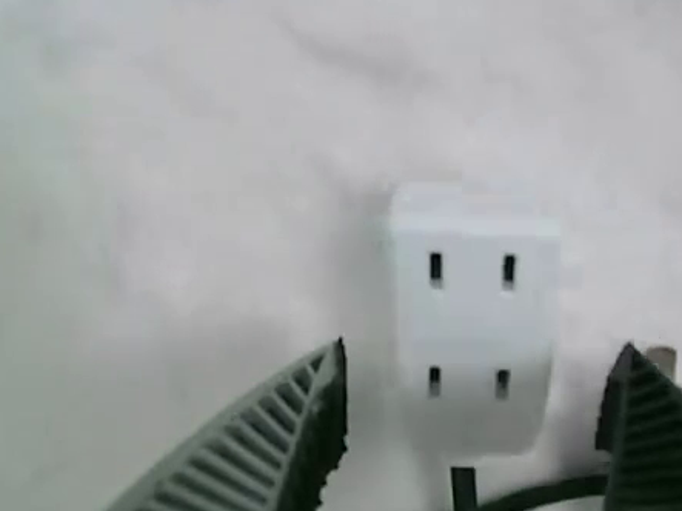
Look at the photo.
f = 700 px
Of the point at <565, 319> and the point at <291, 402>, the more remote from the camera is the point at <565, 319>.
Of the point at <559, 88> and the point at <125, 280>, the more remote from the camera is the point at <125, 280>.
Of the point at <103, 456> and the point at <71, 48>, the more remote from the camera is the point at <103, 456>.
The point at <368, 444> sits 15.4 cm from the camera.
